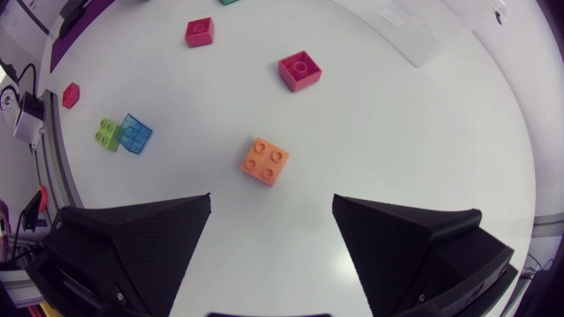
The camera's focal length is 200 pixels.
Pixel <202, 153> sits 0.19m from the camera.
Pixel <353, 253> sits 0.08m from the camera.
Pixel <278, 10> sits 0.23m from the camera.
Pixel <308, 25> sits 0.23m from the camera.
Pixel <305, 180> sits 0.18m from the camera.
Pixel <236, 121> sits 0.19m from the camera.
